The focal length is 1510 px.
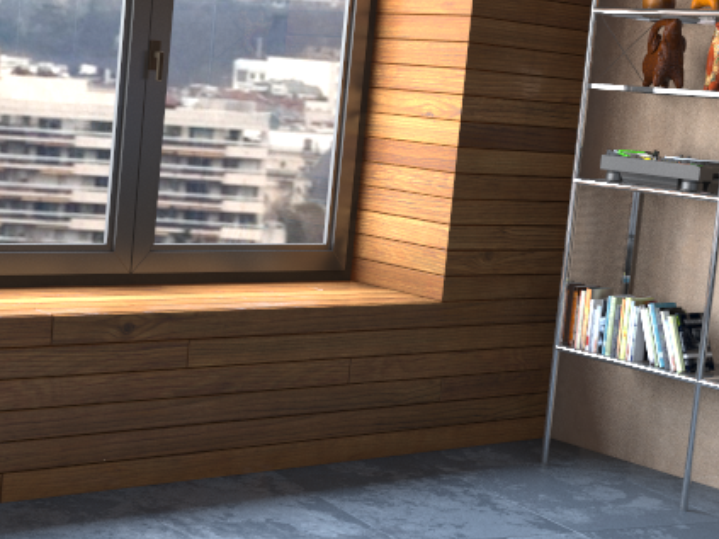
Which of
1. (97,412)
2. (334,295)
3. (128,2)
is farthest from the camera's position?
(334,295)

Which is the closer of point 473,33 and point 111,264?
point 111,264

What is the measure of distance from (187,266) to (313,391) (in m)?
0.61

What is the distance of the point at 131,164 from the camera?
4823 mm

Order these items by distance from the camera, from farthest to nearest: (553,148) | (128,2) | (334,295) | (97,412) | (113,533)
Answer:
(553,148) → (334,295) → (128,2) → (97,412) → (113,533)

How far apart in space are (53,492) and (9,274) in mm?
723

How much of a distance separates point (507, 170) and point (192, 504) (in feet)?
5.79

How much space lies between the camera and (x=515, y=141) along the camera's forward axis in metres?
5.39

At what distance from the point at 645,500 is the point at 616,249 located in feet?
3.04

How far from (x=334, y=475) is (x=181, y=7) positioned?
1.60m

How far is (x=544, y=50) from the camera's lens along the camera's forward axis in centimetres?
543

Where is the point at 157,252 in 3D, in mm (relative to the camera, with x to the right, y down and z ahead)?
(-668, -56, 4947)

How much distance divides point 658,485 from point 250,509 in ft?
5.10

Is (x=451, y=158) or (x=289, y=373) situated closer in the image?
(x=289, y=373)

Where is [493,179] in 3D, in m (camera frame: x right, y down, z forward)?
(0.46, -0.32, 5.35)

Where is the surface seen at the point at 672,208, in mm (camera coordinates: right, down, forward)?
(1075, -213, 5369)

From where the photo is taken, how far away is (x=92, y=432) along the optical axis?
4324mm

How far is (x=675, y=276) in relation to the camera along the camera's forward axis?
17.6 feet

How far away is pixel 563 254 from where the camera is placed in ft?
18.6

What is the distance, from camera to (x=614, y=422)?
5.56 meters

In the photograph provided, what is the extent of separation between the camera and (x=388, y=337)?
16.7 ft

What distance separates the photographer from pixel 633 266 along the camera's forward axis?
5490mm
